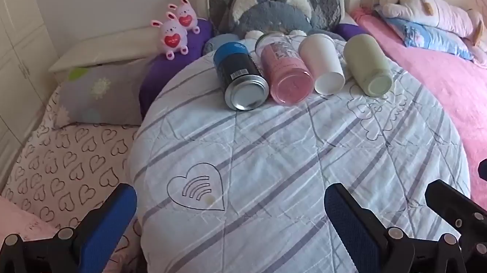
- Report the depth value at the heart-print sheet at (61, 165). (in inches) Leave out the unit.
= 32.3
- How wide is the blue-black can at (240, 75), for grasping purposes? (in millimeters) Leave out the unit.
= 56
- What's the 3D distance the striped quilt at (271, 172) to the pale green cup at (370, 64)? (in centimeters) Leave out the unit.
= 24.7
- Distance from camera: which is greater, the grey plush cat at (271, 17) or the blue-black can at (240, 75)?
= grey plush cat
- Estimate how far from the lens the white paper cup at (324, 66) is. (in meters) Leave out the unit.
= 0.326
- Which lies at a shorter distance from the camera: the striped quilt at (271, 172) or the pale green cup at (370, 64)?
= striped quilt
